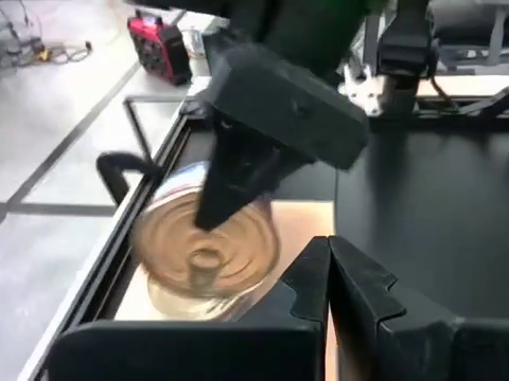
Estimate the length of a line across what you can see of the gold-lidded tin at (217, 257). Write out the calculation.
True size ≈ 8.2 cm
Endpoints: (145, 210), (259, 284)
Apparent size = sqrt((259 - 145)^2 + (284 - 210)^2) = 136 px
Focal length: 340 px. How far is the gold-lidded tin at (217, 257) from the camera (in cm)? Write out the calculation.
Depth = focal length * true size / apparent size = 340 * 8.2 / 136 = 20.5 cm
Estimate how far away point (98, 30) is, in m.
3.495
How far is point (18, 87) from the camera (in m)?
2.636
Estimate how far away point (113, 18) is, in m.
3.742
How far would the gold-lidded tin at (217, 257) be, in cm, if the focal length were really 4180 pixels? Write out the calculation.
Depth = focal length * true size / apparent size = 4180 * 8.2 / 136 = 252.0 cm
